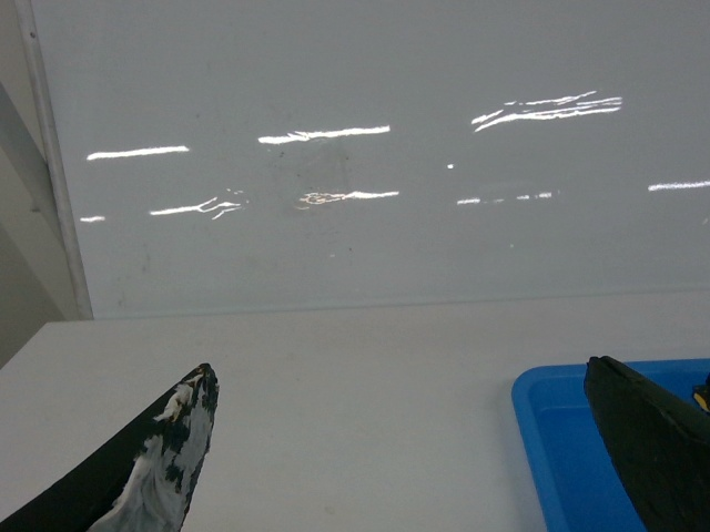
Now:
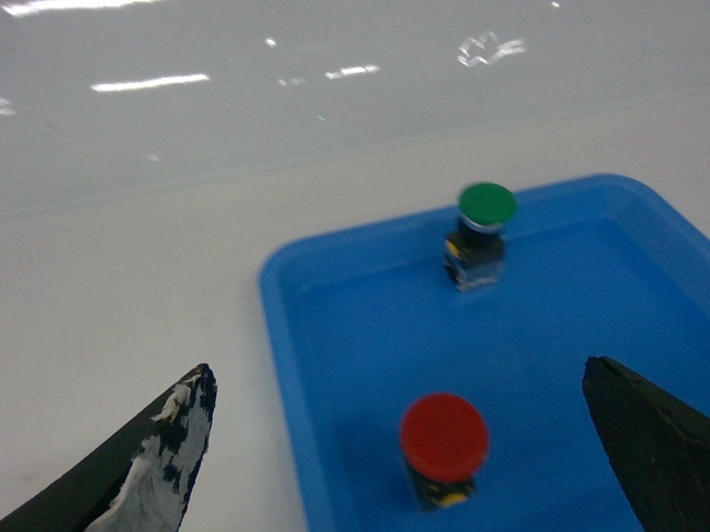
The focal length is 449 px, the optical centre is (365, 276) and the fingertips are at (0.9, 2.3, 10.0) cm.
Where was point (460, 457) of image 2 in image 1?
out of view
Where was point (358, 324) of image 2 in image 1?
[598, 451]
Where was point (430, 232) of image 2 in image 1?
[673, 380]
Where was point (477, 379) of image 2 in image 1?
out of view
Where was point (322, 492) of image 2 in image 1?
out of view
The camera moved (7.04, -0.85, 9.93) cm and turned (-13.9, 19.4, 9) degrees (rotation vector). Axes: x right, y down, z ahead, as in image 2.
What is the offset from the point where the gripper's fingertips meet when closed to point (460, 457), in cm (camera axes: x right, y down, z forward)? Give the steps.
In image 1: out of view, so can't triangulate
Depth ≈ 19.0 cm
Right of the camera = (x - centre x) · depth / focal length = (460 - 365) · 19.0 / 449 = 4.0 cm
Down from the camera = (y - centre y) · depth / focal length = (457 - 276) · 19.0 / 449 = 7.7 cm
From the fingertips = (right, down, depth) - fingertips = (4.0, 7.7, 19.0) - (0.9, 2.3, 10.0) = (3.1, 5.4, 9.0) cm
Between the fingers? no
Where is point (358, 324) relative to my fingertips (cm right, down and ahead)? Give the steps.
In image 1: (598, 451)
Lens distortion: small
Corrected for the turn = (598, 451) rotated by (13.9, -19.4, -9) degrees = (434, 301)
Parallax in x = 434 - 358 = 76 px
Pixels from centre = 434 - 365 = 69 px
Depth = (focal length · move right - pixels from centre · move ahead) / parallax = (449 · 7.04 - 69 · 9.93) / 76 = (3160.96 - 685.17) / 76 = 2475.79 / 76 = 32.6 cm
Right of the camera = (x - centre x) · depth / focal length = (358 - 365) · 32.6 / 449 = -0.5 cm
Down from the camera = (y - centre y) · depth / focal length = (324 - 276) · 32.6 / 449 = 3.5 cm
From the fingertips = (right, down, depth) - fingertips = (-0.5, 3.5, 32.6) - (0.9, 2.3, 10.0) = (-1.4, 1.2, 22.6) cm
Between the fingers? no
